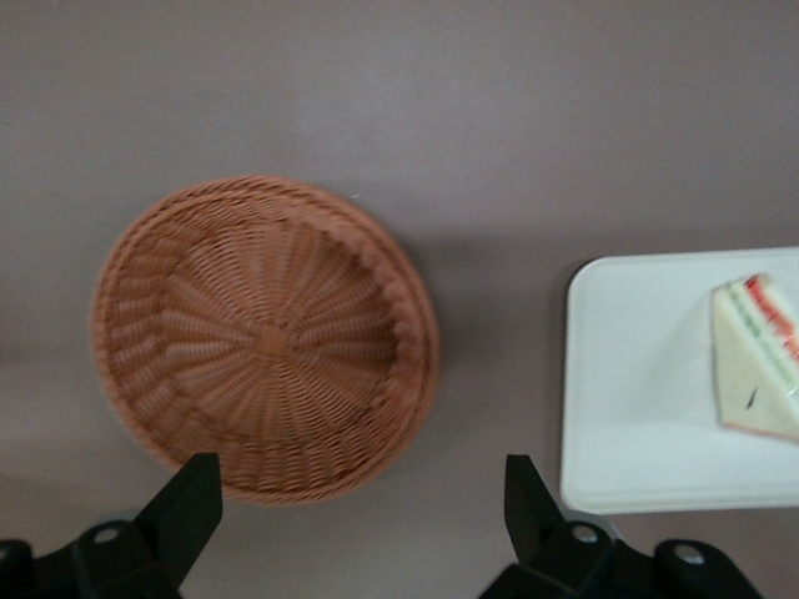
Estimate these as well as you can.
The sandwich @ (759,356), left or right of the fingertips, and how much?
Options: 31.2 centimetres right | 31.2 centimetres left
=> 31.2 centimetres right
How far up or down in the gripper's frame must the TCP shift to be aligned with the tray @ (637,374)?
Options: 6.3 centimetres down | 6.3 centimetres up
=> 6.3 centimetres down
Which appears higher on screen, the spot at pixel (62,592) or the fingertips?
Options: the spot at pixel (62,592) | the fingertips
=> the fingertips
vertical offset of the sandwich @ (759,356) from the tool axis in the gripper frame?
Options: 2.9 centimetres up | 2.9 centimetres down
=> 2.9 centimetres down
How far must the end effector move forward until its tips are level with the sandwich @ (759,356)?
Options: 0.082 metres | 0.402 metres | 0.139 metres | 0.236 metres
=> 0.236 metres
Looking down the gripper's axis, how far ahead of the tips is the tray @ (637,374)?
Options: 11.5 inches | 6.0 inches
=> 11.5 inches
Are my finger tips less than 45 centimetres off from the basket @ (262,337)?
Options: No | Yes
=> Yes
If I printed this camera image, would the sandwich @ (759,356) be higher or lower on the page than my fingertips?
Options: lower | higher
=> higher
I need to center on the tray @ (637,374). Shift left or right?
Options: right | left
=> right
